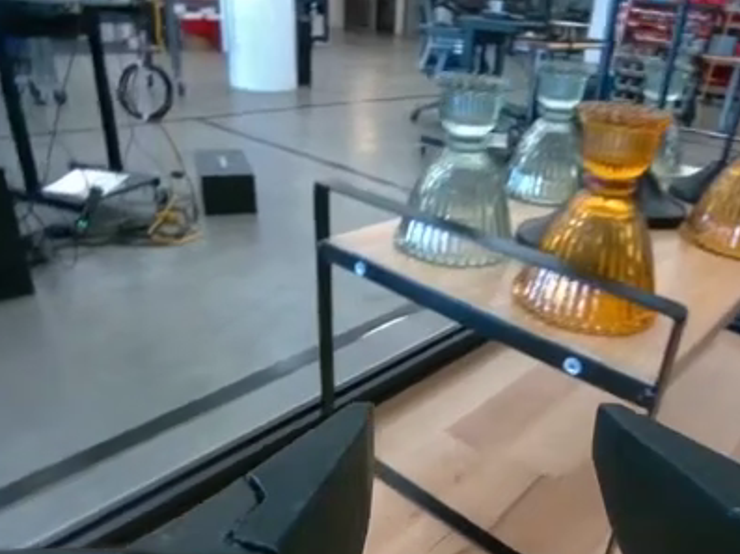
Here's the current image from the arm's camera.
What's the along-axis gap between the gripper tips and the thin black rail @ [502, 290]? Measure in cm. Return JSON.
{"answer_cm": 19.6}
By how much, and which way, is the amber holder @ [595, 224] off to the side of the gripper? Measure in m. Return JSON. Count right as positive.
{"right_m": 0.064}
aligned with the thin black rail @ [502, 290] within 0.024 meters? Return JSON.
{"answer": false}
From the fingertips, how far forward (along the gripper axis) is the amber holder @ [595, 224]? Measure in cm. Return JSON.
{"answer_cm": 17.8}
